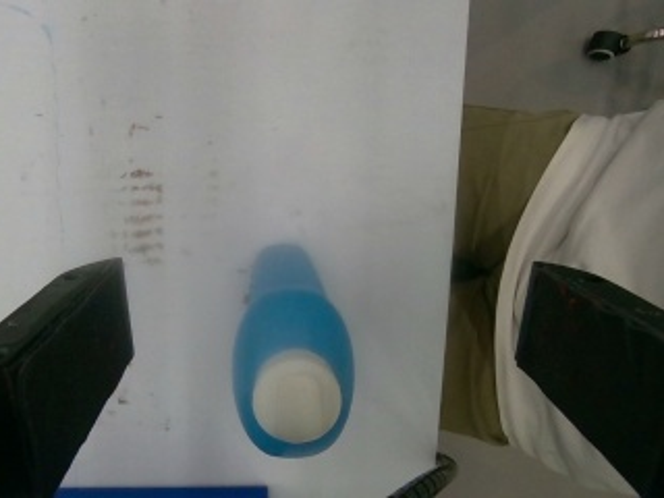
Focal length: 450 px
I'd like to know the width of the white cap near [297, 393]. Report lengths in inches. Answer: 1.3 in wide.
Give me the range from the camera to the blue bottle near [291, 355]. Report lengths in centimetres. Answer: I'd say 16.0 cm.
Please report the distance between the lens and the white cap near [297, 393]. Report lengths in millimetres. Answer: About 156 mm from the camera.
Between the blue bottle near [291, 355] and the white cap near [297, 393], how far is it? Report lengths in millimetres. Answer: I get 13 mm.
